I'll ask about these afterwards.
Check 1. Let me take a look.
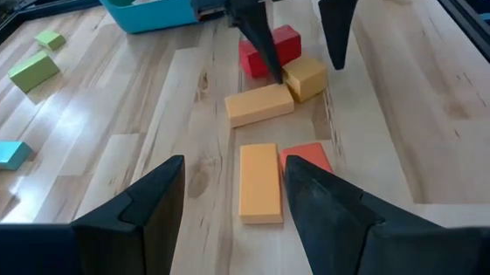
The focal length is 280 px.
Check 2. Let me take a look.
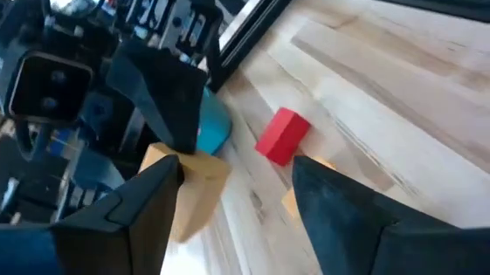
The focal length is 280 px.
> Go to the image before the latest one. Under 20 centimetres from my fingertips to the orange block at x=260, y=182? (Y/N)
Y
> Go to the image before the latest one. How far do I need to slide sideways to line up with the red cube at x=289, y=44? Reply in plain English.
Something like 6.7 centimetres to the right.
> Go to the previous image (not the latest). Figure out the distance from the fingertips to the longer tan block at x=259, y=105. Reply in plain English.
Looks like 15.8 centimetres.
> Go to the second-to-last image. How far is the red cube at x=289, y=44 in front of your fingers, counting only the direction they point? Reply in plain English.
Estimated 19.9 centimetres.
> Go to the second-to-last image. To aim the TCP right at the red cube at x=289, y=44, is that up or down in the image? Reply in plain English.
Up.
